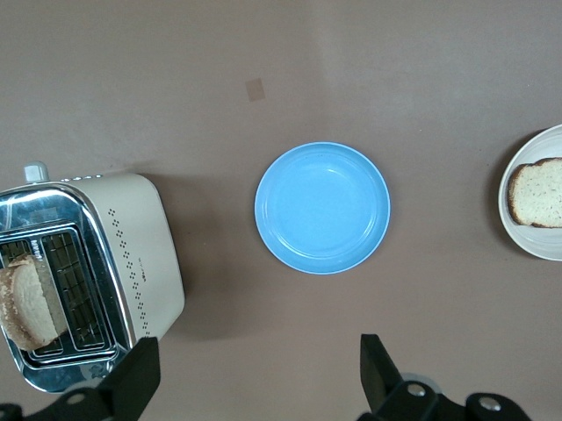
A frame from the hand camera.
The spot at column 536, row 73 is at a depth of 47.0 cm.
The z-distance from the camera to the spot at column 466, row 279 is 53.0 cm.
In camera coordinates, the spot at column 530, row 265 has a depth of 51.9 cm.
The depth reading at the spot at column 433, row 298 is 53.9 cm.
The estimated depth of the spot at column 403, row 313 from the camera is 54.7 cm.
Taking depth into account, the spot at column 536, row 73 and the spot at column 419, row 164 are 19.7 cm apart.
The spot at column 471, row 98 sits 48.1 cm from the camera.
